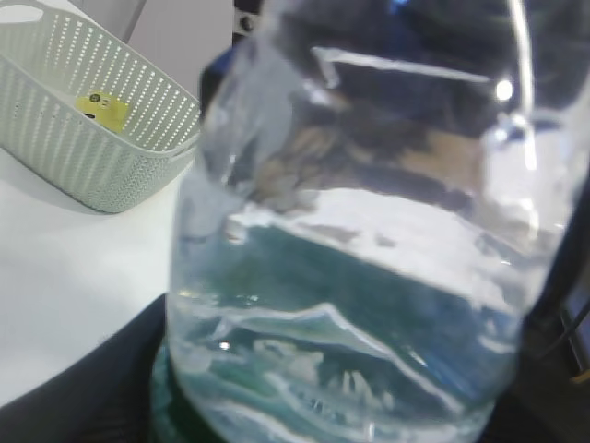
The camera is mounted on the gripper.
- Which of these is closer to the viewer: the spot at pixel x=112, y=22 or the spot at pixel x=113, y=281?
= spot at pixel x=113, y=281
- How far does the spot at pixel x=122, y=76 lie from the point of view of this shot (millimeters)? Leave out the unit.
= 518
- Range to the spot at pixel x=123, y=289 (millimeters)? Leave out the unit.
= 381
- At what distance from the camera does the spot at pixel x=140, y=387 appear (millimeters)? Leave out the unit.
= 92
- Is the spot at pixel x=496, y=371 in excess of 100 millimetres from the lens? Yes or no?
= no
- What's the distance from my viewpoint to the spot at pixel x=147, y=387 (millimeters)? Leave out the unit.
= 93
